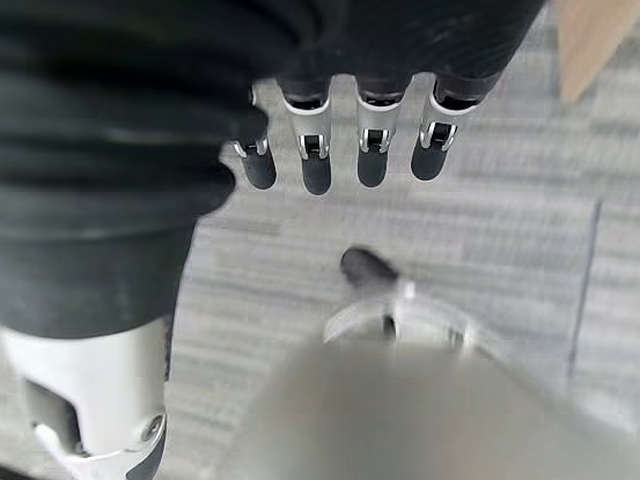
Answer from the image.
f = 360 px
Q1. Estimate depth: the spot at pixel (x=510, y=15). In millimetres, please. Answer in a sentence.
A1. The z-distance from the camera to the spot at pixel (x=510, y=15) is 71 millimetres.

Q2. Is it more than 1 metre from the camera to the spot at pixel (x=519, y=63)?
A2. no

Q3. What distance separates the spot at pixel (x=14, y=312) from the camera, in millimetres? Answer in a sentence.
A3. The depth of the spot at pixel (x=14, y=312) is 57 millimetres.

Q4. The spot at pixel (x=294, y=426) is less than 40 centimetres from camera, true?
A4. yes

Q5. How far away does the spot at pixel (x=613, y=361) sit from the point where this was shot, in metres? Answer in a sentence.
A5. The spot at pixel (x=613, y=361) sits 0.526 metres from the camera.

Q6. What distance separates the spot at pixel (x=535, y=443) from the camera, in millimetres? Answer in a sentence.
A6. In camera coordinates, the spot at pixel (x=535, y=443) has a depth of 169 millimetres.

